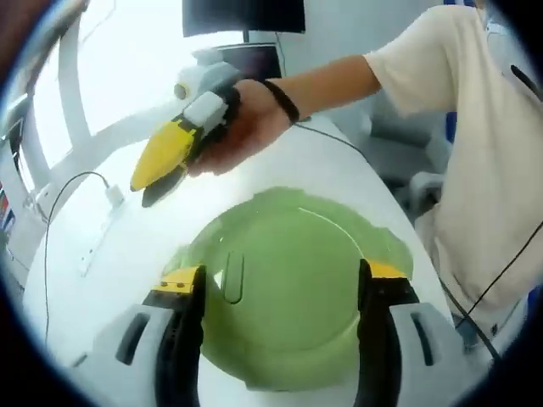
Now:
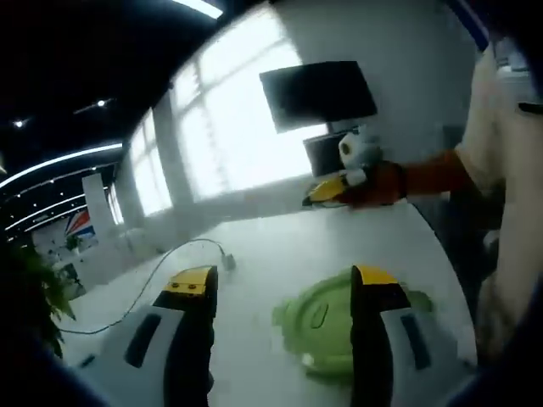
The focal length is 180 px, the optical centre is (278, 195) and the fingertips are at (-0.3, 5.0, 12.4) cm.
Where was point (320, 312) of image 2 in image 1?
[231, 272]
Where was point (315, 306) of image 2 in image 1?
[221, 259]
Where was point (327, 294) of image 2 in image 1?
[234, 238]
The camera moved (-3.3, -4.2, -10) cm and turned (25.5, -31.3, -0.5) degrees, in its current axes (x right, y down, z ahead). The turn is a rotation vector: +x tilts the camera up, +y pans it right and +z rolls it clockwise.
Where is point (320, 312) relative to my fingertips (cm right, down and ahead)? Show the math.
Match in image 1: (231, 272)
Lens distortion: too large to triangulate
Depth ≈ 19.6 cm
Right of the camera ≈ 5.6 cm
Down from the camera ≈ 15.5 cm
From the fingertips = (right, down, depth) - fingertips = (5.6, 15.5, 19.6) - (-0.3, 5.0, 12.4) = (5.9, 10.5, 7.2) cm
If I closed now, would that point be between the fingertips? no
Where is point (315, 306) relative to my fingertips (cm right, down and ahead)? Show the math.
Match in image 1: (221, 259)
Lens distortion: too large to triangulate
Depth ≈ 20.9 cm
Right of the camera ≈ 5.1 cm
Down from the camera ≈ 15.3 cm
From the fingertips = (right, down, depth) - fingertips = (5.1, 15.3, 20.9) - (-0.3, 5.0, 12.4) = (5.4, 10.3, 8.5) cm
If I closed now, would that point be between the fingertips? no
